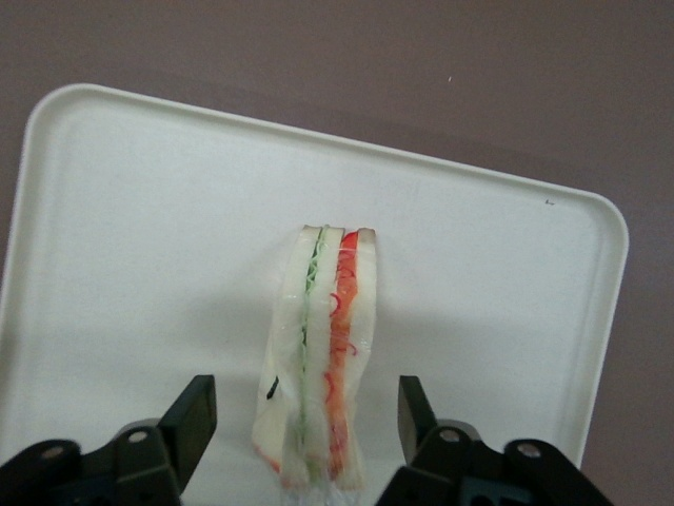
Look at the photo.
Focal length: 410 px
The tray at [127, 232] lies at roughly 9.7 in from the camera.
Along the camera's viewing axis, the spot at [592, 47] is 10.8 in out.
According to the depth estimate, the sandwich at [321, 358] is 7.8 in from the camera.
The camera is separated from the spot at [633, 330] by 11.3 in.
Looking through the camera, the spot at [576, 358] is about 11.1 in away.
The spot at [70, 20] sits 9.4 in from the camera.
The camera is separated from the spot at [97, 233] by 9.7 in.
